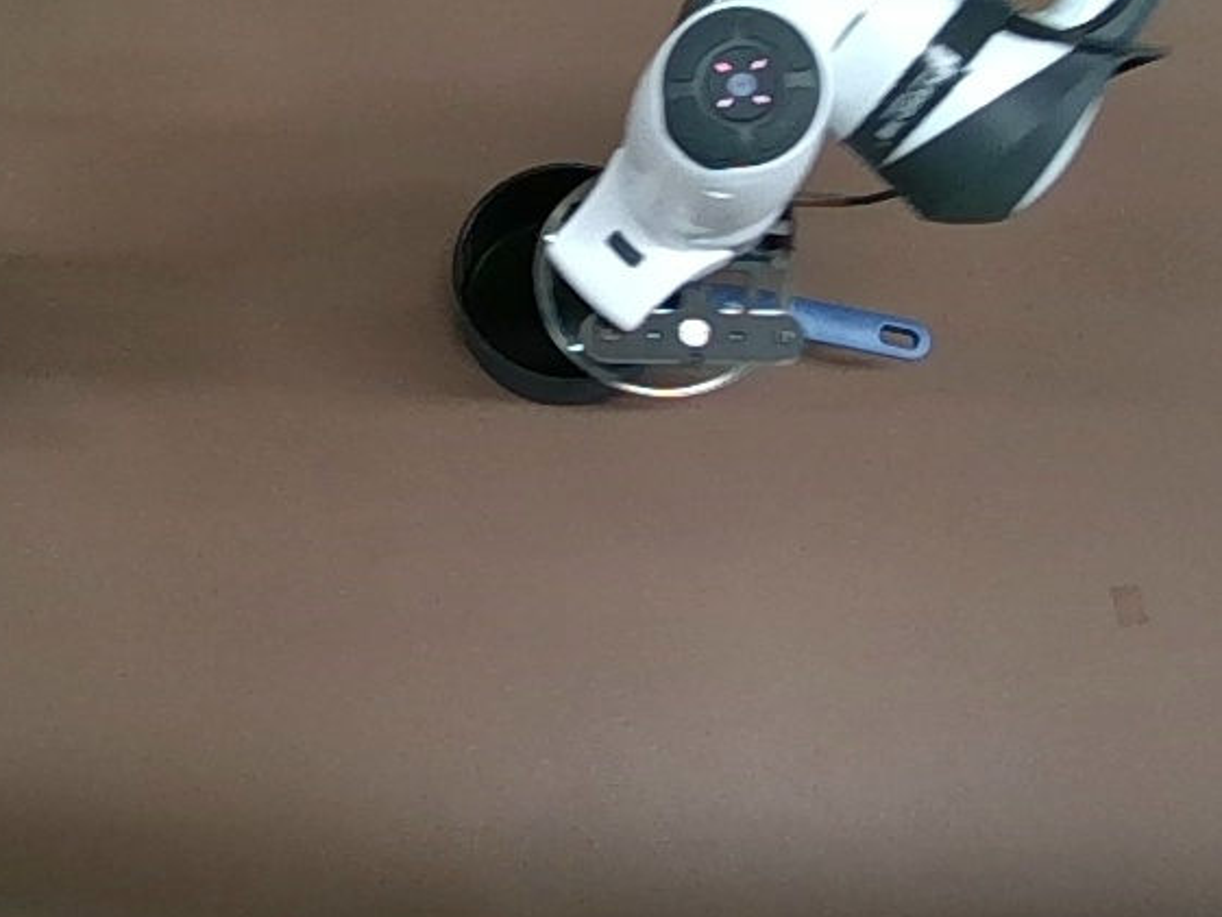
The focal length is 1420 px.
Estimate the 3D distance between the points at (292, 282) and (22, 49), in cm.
31.2
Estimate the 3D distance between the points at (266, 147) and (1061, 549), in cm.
68.7
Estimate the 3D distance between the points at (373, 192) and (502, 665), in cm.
38.6
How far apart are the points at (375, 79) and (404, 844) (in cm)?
59.9
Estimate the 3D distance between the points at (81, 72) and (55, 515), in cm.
37.4
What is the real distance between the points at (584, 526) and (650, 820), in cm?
21.2
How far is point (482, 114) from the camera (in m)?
1.170
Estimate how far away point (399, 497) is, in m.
1.067
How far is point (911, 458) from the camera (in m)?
1.078
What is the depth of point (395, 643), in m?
1.031
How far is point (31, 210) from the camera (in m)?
1.144
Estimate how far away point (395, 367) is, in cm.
110.1
